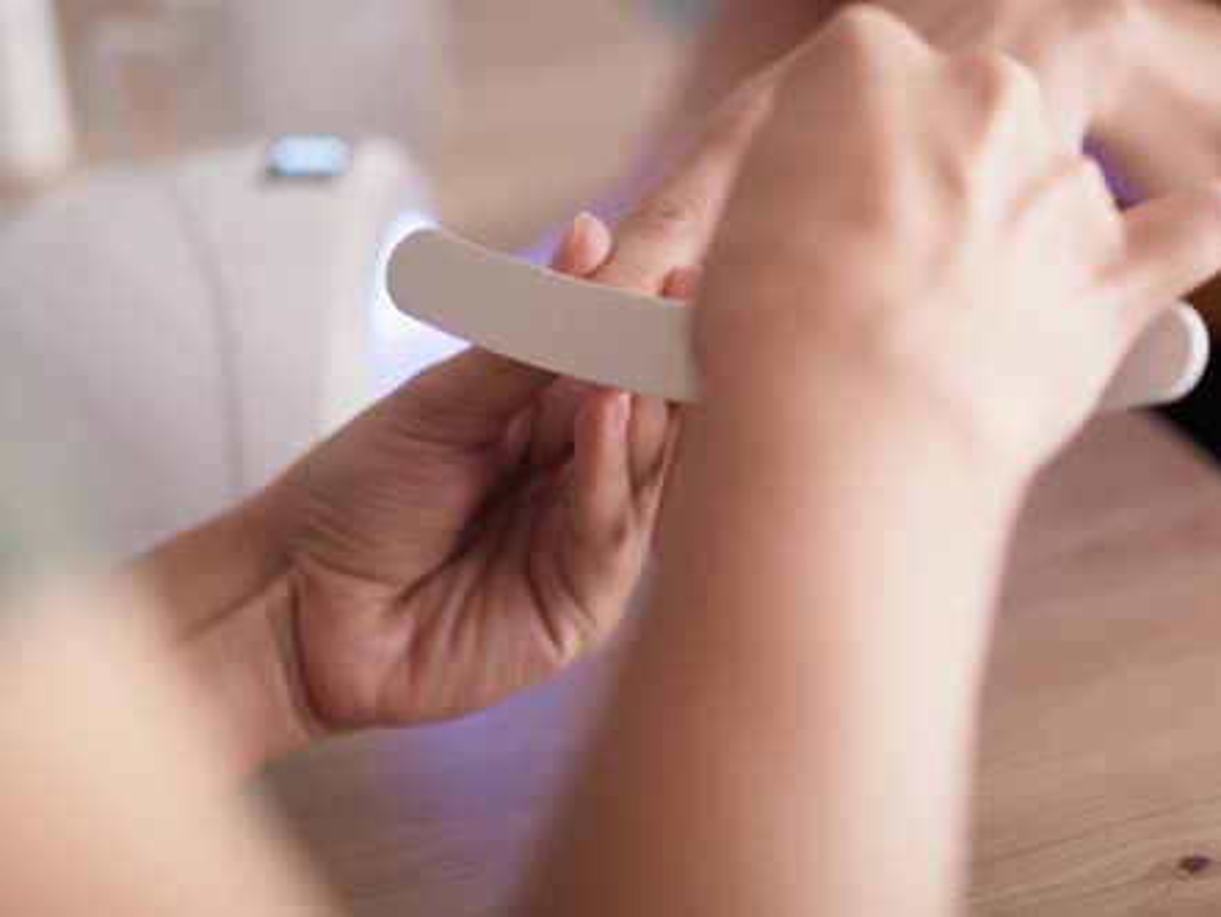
What's the actual width across the curved nail file at (664, 324)?
Answer: 0.7 inches.
Could you tell me how long the curved nail file at (664, 324) is in the real world?
[A] 11.6 inches
[B] 6.8 inches
[C] 3.9 inches
[D] 2.3 inches
Answer: B
From the camera, how far is the curved nail file at (664, 324)?
[A] 10.5 inches
[B] 22.0 inches
[C] 2.4 inches
[D] 5.0 inches
Answer: B
